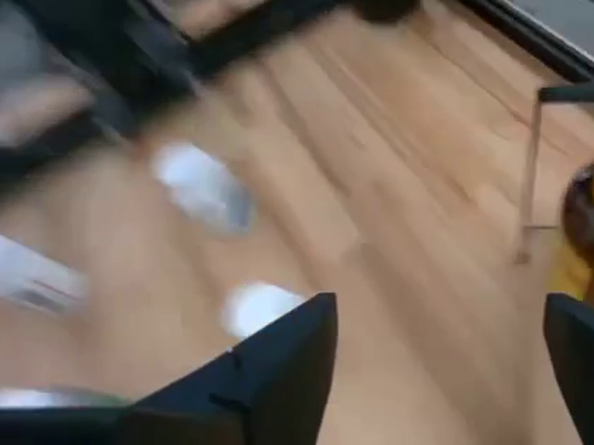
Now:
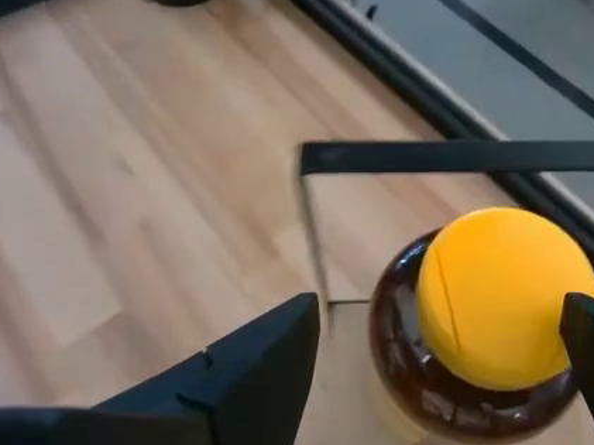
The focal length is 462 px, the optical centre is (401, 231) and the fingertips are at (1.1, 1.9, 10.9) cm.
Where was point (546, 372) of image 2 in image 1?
out of view
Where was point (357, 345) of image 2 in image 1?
[547, 258]
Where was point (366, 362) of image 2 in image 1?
[557, 260]
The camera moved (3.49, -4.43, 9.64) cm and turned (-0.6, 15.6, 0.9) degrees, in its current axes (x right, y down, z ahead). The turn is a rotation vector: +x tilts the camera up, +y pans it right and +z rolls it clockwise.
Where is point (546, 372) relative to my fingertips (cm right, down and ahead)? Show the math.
In image 1: out of view, so can't triangulate
Depth ~ 11.2 cm
Right of the camera = (x - centre x) * depth / focal length = (546 - 401) * 11.2 / 462 = 3.5 cm
Down from the camera = (y - centre y) * depth / focal length = (372 - 231) * 11.2 / 462 = 3.4 cm
Offset = (right, down, depth) - fingertips = (3.5, 3.4, 11.2) - (1.1, 1.9, 10.9) = (2.4, 1.5, 0.3) cm
Between the fingers? maybe
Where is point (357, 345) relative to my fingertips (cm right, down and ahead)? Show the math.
In image 1: (547, 258)
Lens distortion: small
Corrected for the turn = (547, 258) rotated by (0.6, -15.6, -0.9) degrees = (417, 251)
Disparity in y = 251 - 345 = -94 px
Pixels from centre = 251 - 231 = 20 px
Depth = (focal length * move down - pixels from centre * move ahead) / disparity = (462 * (-4.43) - 20 * 9.64) / (-94) = (-2046.66 - 192.8) / (-94) = -2239.46 / (-94) = 23.8 cm
Right of the camera = (x - centre x) * depth / focal length = (357 - 401) * 23.8 / 462 = -2.3 cm
Down from the camera = (y - centre y) * depth / focal length = (345 - 231) * 23.8 / 462 = 5.9 cm
Offset = (right, down, depth) - fingertips = (-2.3, 5.9, 23.8) - (1.1, 1.9, 10.9) = (-3.4, 4.0, 12.9) cm
Between the fingers? no
